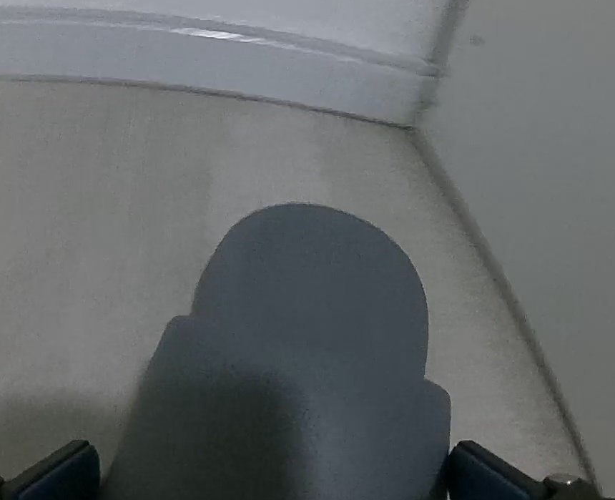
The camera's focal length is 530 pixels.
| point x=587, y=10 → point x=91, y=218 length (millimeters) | 319 |
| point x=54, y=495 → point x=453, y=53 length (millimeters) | 448 |
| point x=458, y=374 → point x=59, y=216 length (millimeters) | 216 |
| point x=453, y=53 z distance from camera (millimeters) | 435 |
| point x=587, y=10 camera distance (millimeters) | 279 |
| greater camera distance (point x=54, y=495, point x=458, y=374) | point x=458, y=374 |
